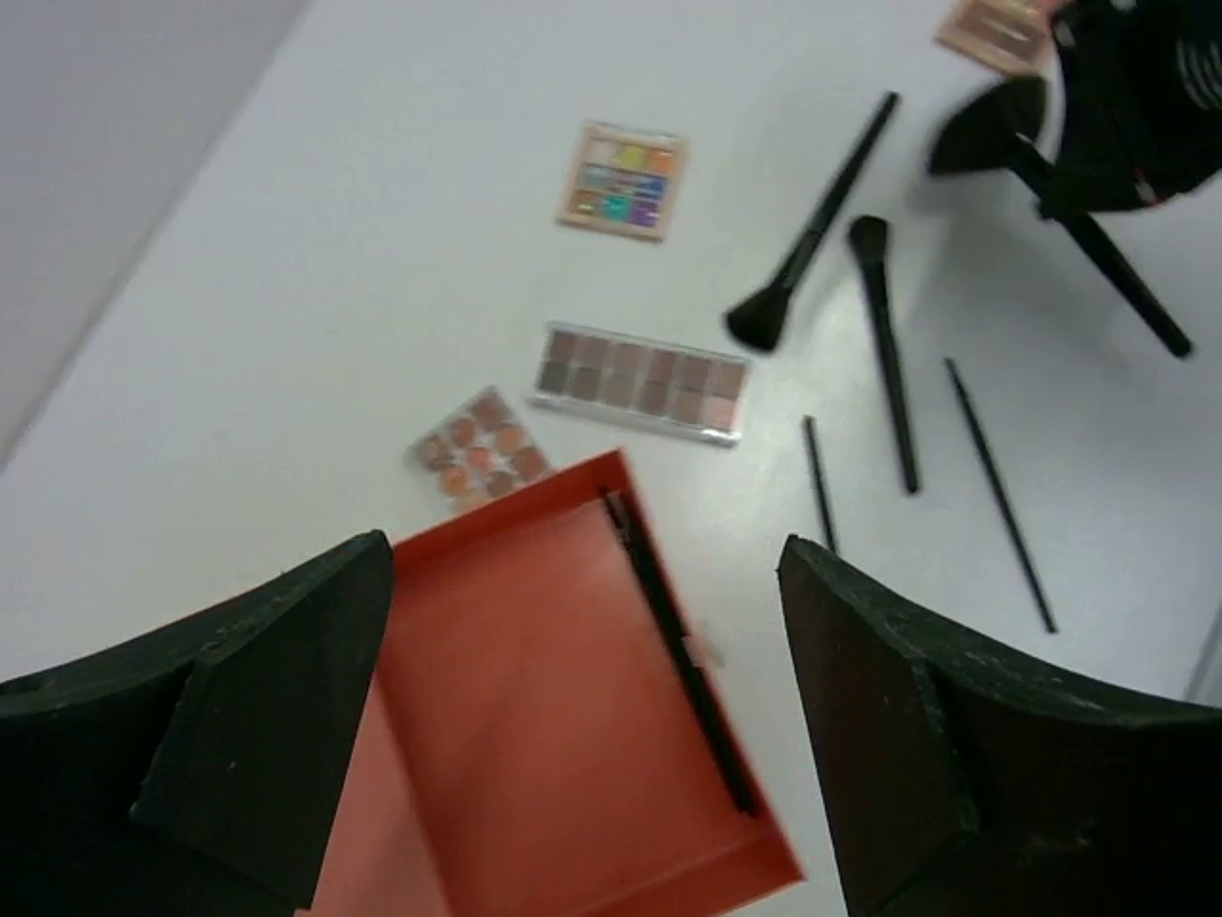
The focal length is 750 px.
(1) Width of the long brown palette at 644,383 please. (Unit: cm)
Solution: Roughly 5.2 centimeters.
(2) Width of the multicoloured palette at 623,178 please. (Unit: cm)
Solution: Roughly 7.2 centimeters.
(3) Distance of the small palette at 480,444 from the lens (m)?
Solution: 0.460 meters, roughly.
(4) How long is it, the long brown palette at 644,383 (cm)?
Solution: 12.5 centimeters or so.
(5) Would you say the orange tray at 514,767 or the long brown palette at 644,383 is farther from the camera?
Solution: Probably the long brown palette.
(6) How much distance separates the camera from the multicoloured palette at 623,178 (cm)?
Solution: 48.6 centimeters from the camera.
